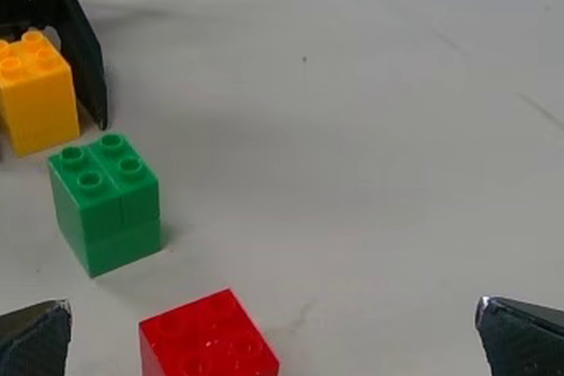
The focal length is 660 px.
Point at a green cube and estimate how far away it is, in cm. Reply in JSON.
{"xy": [106, 188], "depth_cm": 21.8}
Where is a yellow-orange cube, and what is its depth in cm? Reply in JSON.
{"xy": [28, 73], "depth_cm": 26.1}
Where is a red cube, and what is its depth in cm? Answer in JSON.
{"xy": [211, 366], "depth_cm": 17.0}
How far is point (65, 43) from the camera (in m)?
0.304
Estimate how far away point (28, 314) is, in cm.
8.5
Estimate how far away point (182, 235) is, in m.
0.253
